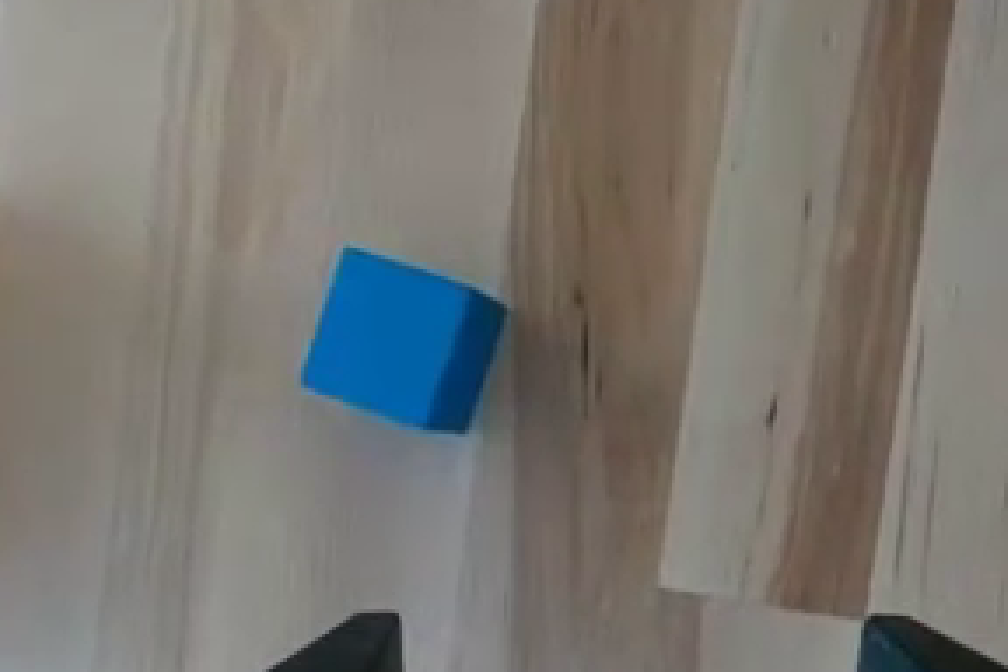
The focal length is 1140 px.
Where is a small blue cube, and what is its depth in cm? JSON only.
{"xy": [411, 327], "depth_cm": 22.8}
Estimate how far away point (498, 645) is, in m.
0.255
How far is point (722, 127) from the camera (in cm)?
24.5
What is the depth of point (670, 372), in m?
0.248
